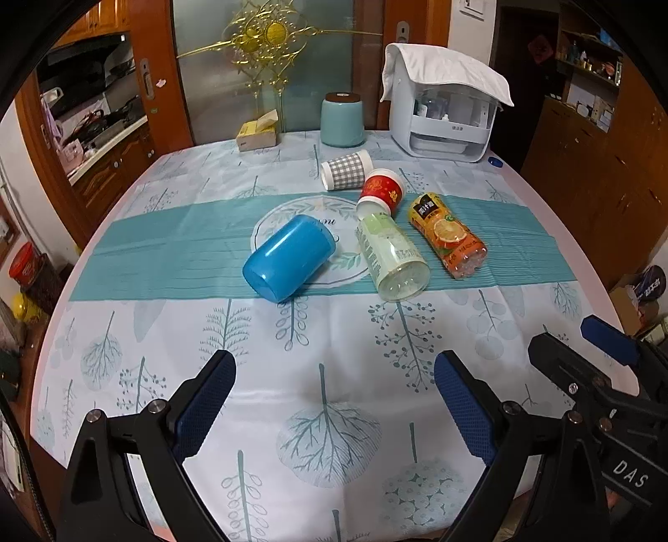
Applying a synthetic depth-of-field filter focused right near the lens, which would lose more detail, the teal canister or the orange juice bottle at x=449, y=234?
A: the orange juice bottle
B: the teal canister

B

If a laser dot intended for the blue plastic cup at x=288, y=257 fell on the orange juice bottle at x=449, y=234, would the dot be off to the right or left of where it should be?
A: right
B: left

A

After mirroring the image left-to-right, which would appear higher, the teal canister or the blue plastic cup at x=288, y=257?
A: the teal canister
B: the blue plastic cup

A

